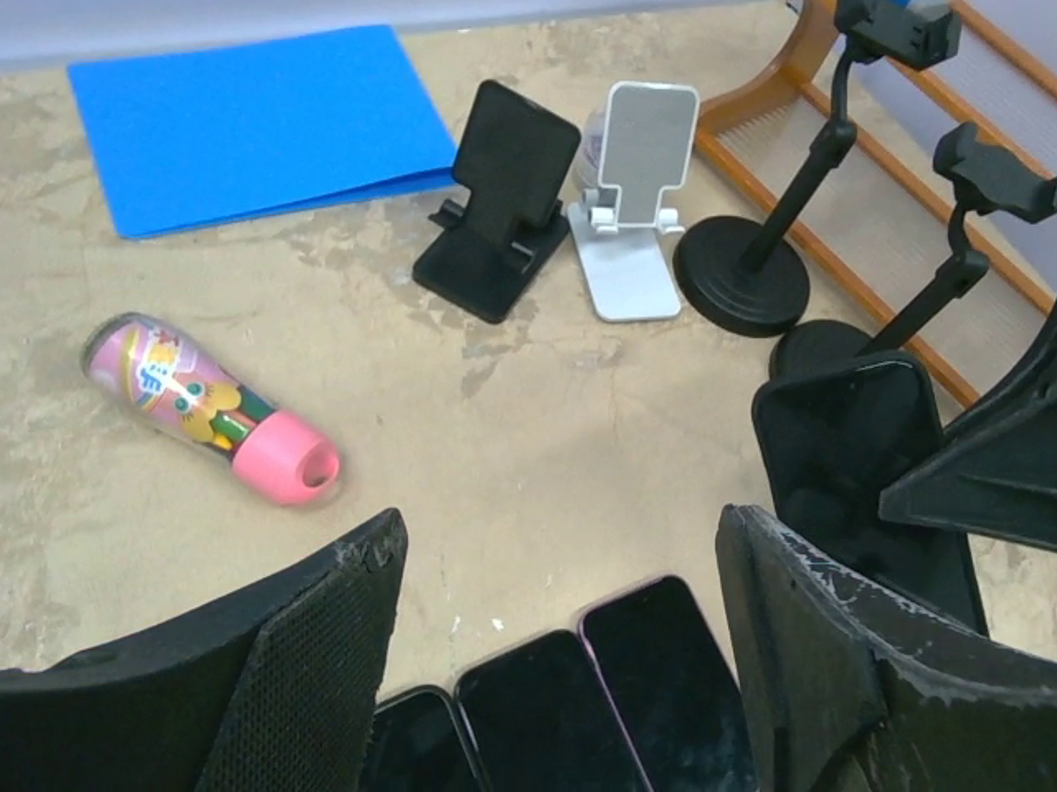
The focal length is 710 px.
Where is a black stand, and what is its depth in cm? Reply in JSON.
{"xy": [478, 264], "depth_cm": 48.1}
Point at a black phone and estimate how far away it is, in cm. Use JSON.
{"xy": [415, 758], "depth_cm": 32.7}
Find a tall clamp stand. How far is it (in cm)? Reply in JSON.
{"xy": [740, 273], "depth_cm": 54.1}
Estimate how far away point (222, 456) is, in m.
0.354
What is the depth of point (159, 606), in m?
0.336
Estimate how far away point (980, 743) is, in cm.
5.4
